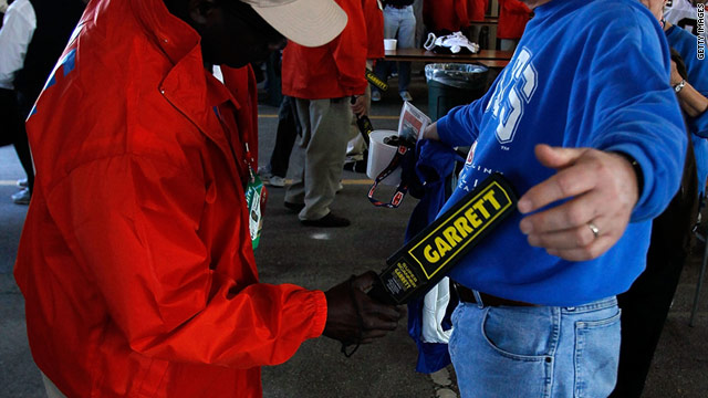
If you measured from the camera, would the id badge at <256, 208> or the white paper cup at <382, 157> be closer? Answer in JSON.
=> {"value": "id badge"}
